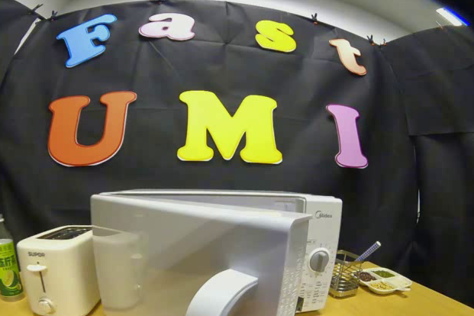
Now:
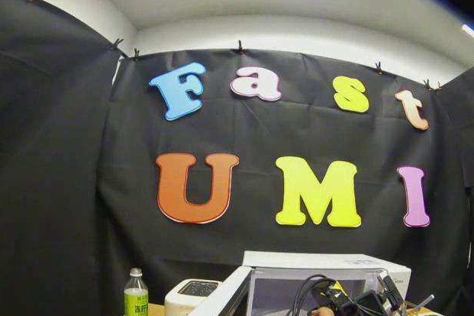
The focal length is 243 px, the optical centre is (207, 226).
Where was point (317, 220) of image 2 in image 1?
[227, 155]
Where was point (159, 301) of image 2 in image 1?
hidden
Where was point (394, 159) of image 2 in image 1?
[323, 98]
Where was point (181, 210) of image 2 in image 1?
[71, 153]
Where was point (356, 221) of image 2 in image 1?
[276, 157]
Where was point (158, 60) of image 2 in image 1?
[72, 17]
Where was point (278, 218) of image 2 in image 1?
[180, 154]
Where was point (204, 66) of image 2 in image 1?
[116, 16]
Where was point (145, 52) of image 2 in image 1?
[62, 12]
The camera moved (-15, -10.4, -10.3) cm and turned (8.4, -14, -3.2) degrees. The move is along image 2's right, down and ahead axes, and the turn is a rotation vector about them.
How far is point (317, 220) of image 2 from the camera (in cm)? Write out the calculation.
Same point in image 1: (227, 155)
Lens distortion: too large to triangulate
Depth by eye ≈ 82.8 cm
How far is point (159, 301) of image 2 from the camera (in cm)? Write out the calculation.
Same point in image 1: hidden, so can't triangulate
Depth by eye ≈ 86.9 cm
